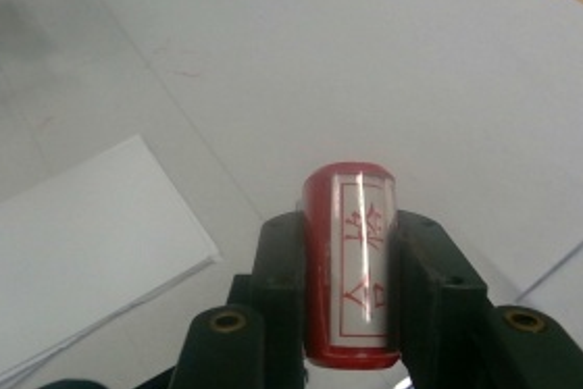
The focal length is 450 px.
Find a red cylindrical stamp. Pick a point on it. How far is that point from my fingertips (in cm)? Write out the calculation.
Where the fingertips would meet: at (343, 250), depth ~ 11.2 cm
Red cylindrical stamp: at (348, 206), depth ~ 9.8 cm
Ahead = object depth - fingertip depth = 9.8 - 11.2 = -1.4 cm
Right of the fingertips ~ 0.0 cm
Down from the fingertips ~ -1.0 cm
Straight-line distance = sqrt(ahead**2 + right**2 + down**2) = sqrt((-1.4)**2 + 0.0**2 + (-1.0)**2) = 1.7 cm
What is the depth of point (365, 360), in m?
0.090
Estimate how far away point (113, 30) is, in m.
0.352
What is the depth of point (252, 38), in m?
0.339
